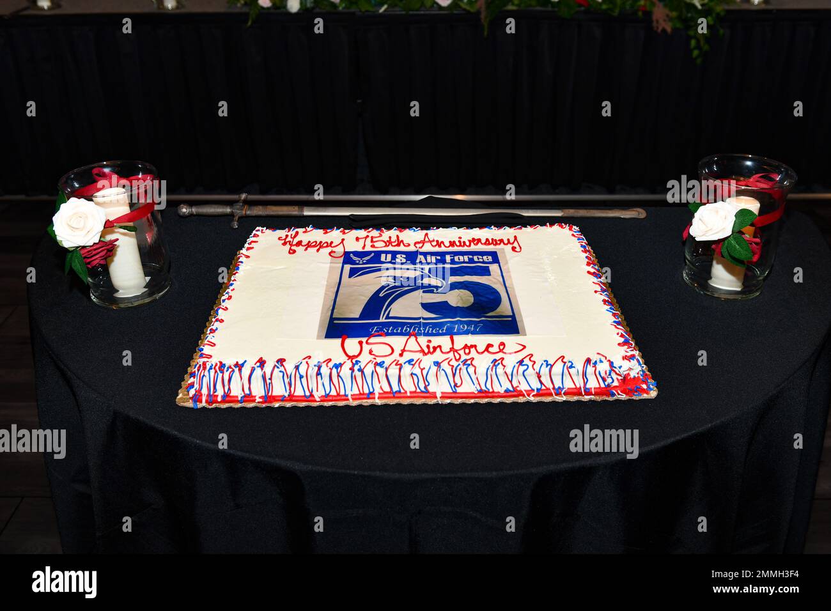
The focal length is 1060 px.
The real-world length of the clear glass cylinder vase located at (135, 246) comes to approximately 0.2m.
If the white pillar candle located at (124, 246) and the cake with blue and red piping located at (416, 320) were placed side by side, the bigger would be the cake with blue and red piping.
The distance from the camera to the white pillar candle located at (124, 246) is 1.6m.
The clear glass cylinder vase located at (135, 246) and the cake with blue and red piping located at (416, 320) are 0.5m apart.
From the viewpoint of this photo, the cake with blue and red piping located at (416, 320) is 1.5m away.
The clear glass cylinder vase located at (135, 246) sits 1.6m from the camera.
